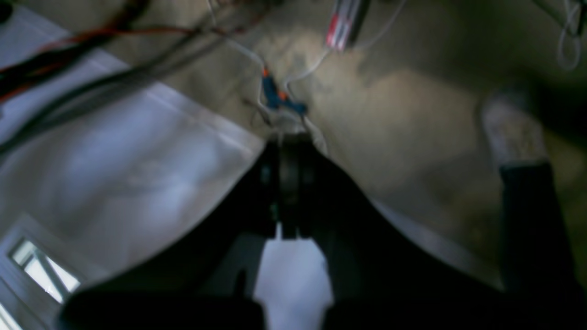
Prompt: Tell me the distance from the viewpoint to the spot at pixel (586,151). A rough figure will do.
Response: about 192 millimeters

Prompt: Tell me the distance from the viewpoint to the spot at pixel (467,177). A rough figure will do.
Response: about 229 millimeters

Prompt: Tell me the distance from the viewpoint to the spot at pixel (584,38). A rough figure will do.
Response: about 172 millimeters

Prompt: Tell me the distance from the viewpoint to the spot at pixel (389,180). A rough figure will do.
Response: about 251 millimeters

Prompt: distance from the spot at pixel (586,151) to the spot at pixel (389,180)? A rough figure will do.
Response: about 148 millimeters

Prompt: need distance the spot at pixel (584,38) to the spot at pixel (467,177)
A rough figure will do.
Response: about 125 millimeters

